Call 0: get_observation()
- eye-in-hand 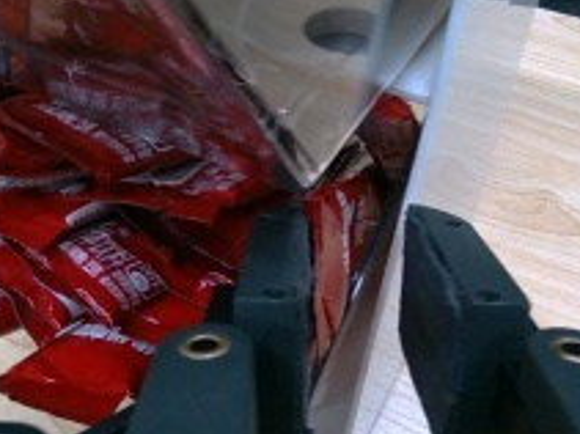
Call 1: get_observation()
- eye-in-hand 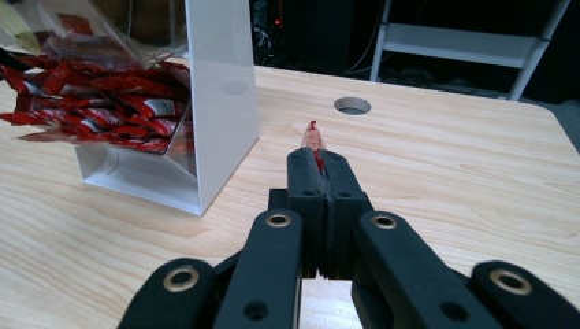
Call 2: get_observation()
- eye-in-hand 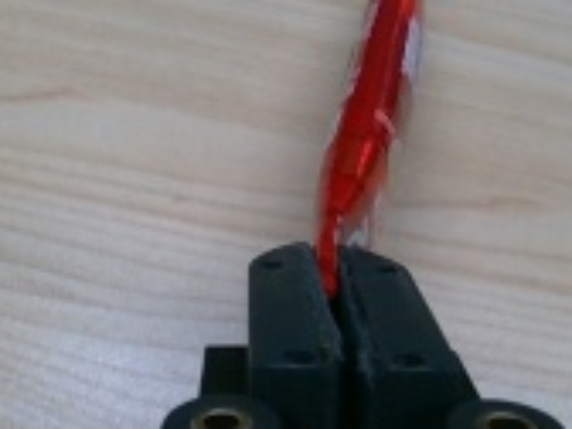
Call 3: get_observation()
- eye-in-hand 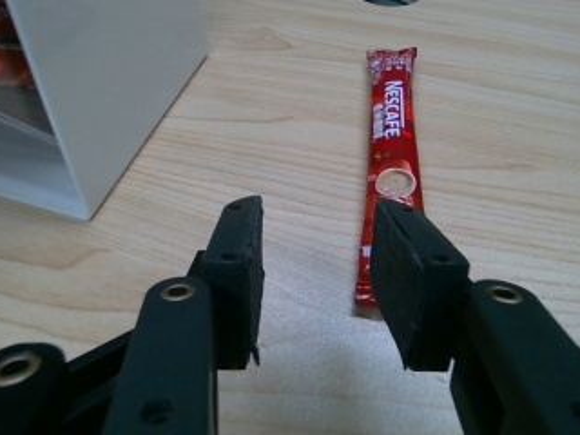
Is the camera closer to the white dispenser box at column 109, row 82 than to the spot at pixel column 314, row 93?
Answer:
yes
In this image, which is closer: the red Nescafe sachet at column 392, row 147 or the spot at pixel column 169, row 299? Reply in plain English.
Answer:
The spot at pixel column 169, row 299, by the look of it.
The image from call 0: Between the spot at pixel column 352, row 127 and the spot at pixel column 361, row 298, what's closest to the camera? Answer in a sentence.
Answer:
The spot at pixel column 352, row 127 is the nearer one.
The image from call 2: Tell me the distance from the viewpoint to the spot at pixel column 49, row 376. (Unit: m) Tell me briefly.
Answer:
0.134 m from the camera.
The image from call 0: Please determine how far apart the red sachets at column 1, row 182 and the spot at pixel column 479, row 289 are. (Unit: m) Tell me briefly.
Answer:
Close to 0.087 m.
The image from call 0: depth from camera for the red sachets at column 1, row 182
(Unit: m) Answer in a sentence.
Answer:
It's 0.111 m away.
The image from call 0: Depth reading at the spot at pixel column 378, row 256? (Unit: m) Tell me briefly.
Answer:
Approximately 0.128 m.
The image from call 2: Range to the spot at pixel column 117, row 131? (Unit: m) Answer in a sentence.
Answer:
That's 0.175 m.
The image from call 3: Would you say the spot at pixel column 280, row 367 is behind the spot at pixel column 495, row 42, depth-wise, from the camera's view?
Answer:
no
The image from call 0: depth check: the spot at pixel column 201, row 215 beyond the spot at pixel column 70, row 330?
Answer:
no
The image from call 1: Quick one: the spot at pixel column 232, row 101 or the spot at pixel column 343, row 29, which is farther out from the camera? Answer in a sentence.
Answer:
The spot at pixel column 343, row 29 sits farther back.
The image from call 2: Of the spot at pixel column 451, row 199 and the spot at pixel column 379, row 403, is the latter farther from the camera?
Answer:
no
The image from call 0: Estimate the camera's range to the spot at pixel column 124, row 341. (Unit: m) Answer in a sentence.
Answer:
It's roughly 0.116 m from the lens.
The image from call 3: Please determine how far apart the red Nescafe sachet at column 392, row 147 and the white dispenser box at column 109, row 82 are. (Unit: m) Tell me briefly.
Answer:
Around 0.118 m, point to point.
